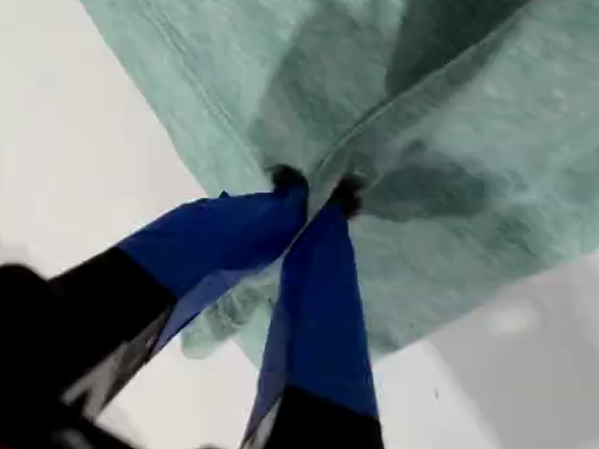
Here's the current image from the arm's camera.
is point (48, 190) further away than 4 inches from cam
(Y/N) Y.
How far does the camera sit from point (549, 361)? I need it in inches. 6.0
Compare the depth of point (52, 121) and point (419, 442); which is closer to the camera? point (419, 442)
Which has more distance from the camera: point (565, 362) or point (139, 179)? point (139, 179)
Looking at this photo, what's the depth of point (169, 395)? I need it in inches. 9.8
